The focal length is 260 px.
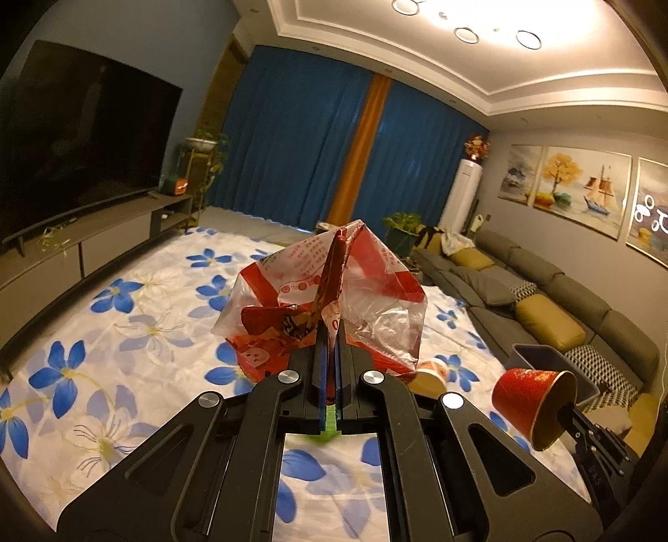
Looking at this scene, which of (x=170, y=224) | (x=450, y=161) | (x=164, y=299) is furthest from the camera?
(x=450, y=161)

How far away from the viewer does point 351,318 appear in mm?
140

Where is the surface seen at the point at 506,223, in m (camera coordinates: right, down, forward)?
(2.140, -0.515, 2.542)

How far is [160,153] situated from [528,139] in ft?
12.839

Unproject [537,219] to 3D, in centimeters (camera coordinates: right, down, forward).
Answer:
(221.6, -49.3, 202.7)

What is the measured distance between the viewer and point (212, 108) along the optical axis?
7.618 feet

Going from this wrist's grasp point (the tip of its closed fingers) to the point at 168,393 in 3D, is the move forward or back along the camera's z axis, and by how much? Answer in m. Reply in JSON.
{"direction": "forward", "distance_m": 0.070}

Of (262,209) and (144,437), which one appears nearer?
(144,437)

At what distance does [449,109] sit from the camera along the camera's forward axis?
2873mm

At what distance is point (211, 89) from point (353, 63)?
185.6cm

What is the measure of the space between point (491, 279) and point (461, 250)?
0.709 m

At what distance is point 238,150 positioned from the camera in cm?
296.7

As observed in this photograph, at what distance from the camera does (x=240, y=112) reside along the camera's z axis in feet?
9.127

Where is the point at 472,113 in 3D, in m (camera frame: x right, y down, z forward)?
(2.008, -2.156, 2.706)

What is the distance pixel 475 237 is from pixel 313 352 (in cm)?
332.5

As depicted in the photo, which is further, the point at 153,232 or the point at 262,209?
the point at 262,209

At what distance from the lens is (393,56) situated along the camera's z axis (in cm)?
226.3

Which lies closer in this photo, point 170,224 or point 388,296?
point 388,296

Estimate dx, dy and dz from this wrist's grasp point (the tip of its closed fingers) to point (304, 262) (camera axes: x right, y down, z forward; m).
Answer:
(-0.015, -0.036, 0.012)

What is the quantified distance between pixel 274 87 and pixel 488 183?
3.222 m

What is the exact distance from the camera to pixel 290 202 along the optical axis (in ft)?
10.725

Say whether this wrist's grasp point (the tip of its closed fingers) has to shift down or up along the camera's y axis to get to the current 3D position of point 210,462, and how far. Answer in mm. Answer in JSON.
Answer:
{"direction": "down", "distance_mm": 17}

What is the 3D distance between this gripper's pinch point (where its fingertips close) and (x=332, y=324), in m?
0.020

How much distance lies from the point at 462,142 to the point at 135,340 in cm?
403.0

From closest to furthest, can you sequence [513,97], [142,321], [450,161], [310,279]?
[310,279]
[142,321]
[513,97]
[450,161]

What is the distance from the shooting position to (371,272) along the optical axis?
151 millimetres

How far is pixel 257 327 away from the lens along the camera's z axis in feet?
0.458
